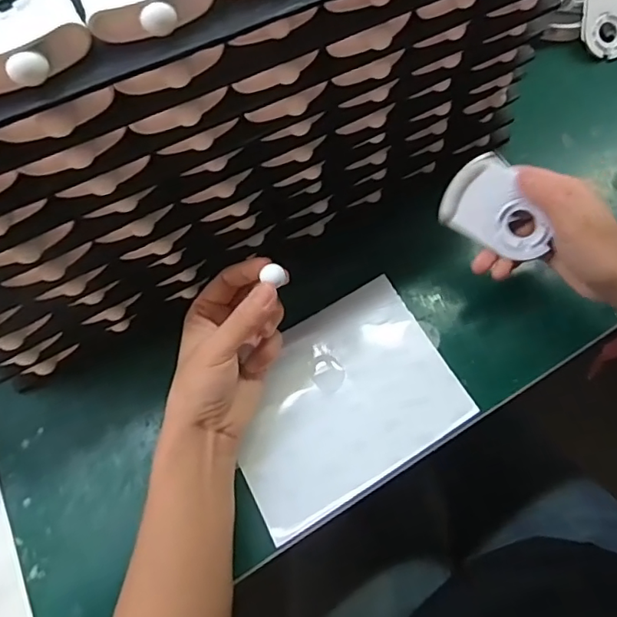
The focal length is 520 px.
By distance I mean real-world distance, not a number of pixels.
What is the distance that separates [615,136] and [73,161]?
0.478 meters

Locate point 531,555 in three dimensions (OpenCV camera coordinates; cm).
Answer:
(19.5, 21.2, 46.1)

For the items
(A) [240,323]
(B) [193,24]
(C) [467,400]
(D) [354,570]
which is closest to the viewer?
(B) [193,24]

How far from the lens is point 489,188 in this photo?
36.8 centimetres

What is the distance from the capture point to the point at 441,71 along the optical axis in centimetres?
36.1

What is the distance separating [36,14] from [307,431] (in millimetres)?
312

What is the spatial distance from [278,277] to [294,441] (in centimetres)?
13.4

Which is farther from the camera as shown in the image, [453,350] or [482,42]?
[453,350]

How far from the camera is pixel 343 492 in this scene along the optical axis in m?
0.394

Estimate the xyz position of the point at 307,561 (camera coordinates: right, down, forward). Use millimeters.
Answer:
(2, 245, 547)

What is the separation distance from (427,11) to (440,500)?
47.7cm

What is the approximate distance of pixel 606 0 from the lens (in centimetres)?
48.8

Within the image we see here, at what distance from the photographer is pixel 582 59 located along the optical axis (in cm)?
50.8

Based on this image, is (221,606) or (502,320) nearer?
(221,606)

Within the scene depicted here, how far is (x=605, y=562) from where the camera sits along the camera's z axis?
16.41 inches

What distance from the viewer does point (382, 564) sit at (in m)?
0.557

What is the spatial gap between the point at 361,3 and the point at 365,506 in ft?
1.578

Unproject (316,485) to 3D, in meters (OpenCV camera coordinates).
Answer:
(0.008, 0.127, 0.398)

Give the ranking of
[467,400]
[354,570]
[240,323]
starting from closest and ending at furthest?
[240,323], [467,400], [354,570]

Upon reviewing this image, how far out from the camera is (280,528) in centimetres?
39.0

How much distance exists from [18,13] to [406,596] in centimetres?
50.6

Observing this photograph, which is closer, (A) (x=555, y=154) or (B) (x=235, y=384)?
(B) (x=235, y=384)

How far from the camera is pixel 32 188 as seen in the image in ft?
0.957
